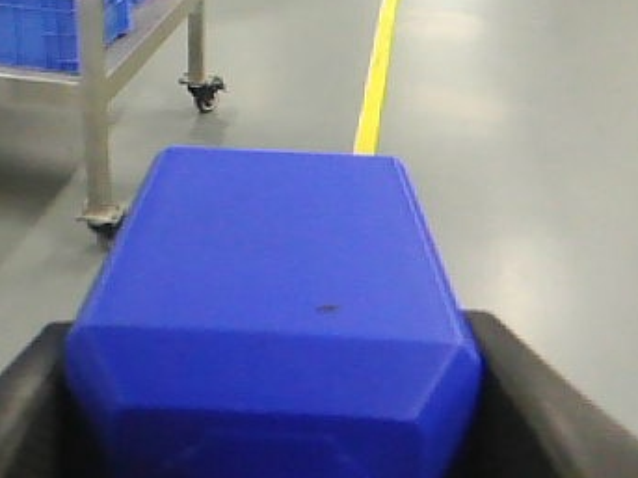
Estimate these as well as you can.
Prompt: Report the depth value at point (222, 114). Round it. Don't use digits.
Response: eight feet

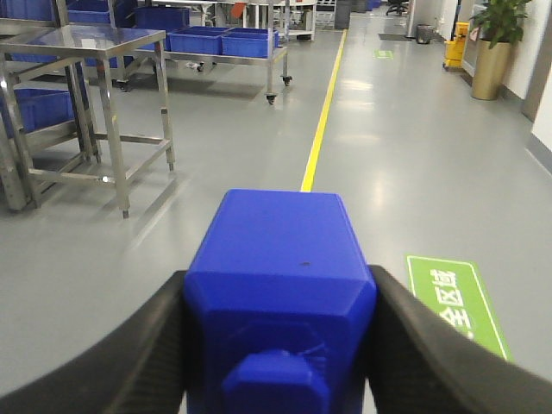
Prompt: Report the depth value at point (62, 21). Round it. Don't use digits.
Response: seven feet

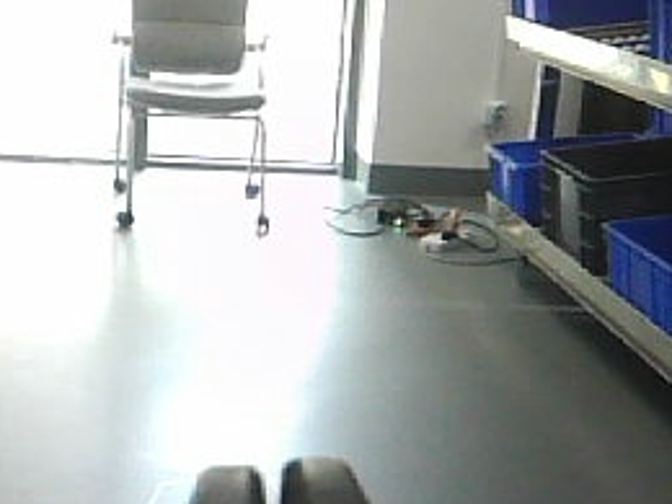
Prompt: Report the depth value at point (42, 401). Round it. Don't use digits.
Response: nine feet

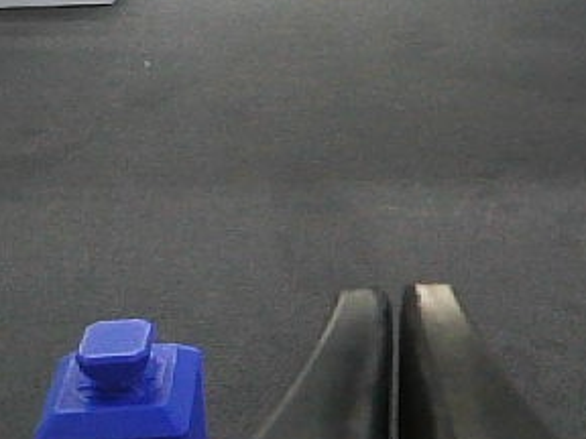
Prompt: Report the depth value at point (139, 246). Round it. Don't use digits.
Response: two feet

